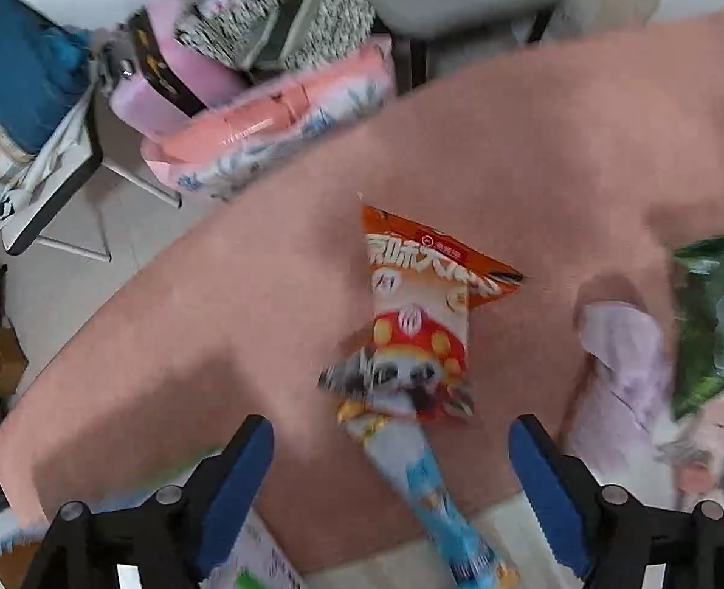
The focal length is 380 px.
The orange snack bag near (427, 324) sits 159mm from the camera.
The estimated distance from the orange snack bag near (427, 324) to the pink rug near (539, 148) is 125mm.
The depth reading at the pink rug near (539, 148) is 185mm.
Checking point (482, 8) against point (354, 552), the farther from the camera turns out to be point (482, 8).
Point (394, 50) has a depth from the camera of 578mm.
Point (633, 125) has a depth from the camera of 175mm.
